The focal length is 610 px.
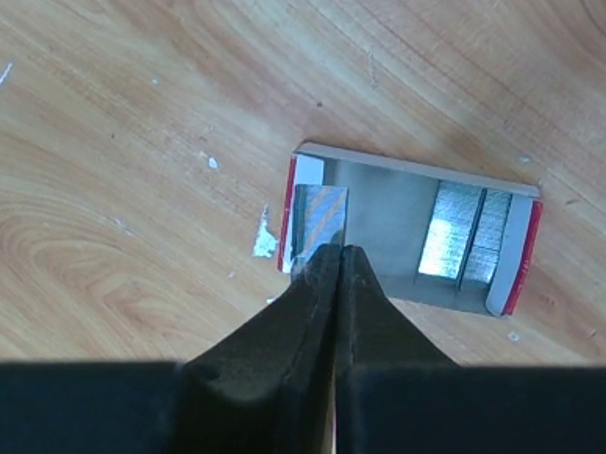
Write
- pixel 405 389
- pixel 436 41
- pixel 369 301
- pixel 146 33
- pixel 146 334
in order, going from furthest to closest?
pixel 146 334 > pixel 146 33 > pixel 436 41 > pixel 369 301 > pixel 405 389

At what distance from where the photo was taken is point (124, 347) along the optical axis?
22.1 cm

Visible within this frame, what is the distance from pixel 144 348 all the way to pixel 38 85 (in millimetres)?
94

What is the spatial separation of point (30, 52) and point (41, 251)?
6.7cm

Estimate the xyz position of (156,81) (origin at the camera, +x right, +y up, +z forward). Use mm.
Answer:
(-41, 42, 176)

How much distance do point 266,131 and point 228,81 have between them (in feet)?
0.06

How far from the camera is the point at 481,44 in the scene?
148mm

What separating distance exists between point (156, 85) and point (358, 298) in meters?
0.10

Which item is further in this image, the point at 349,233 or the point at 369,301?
the point at 349,233

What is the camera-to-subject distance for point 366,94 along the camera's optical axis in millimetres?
162

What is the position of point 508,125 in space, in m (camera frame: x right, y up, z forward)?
(0.054, 0.027, 0.155)

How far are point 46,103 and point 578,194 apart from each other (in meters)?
0.16

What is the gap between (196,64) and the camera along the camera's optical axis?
17.1 cm

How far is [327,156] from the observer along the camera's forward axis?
0.540 feet

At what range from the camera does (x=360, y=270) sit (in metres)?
0.13

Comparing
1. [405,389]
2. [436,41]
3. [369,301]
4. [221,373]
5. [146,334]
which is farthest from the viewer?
[146,334]

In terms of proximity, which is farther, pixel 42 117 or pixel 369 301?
pixel 42 117

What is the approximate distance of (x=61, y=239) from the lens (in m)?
0.21

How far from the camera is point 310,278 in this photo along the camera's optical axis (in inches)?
4.77

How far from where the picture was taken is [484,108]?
0.15 metres

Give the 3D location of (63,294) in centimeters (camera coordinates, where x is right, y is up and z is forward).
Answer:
(-8.1, -2.2, 21.8)

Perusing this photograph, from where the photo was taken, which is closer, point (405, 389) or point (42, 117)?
point (405, 389)

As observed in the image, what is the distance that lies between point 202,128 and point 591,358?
0.13 metres
